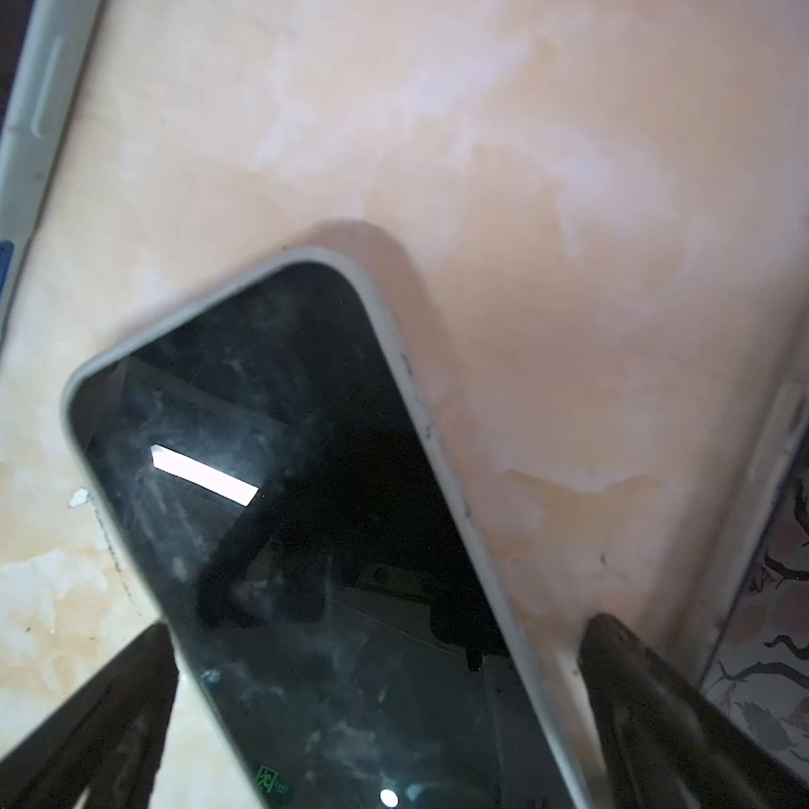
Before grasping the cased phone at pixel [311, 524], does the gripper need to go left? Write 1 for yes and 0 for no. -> 1
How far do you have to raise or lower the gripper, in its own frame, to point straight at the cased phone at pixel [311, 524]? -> Move 0.020 m up.
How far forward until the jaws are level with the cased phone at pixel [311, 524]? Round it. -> Around 1 centimetre to go.
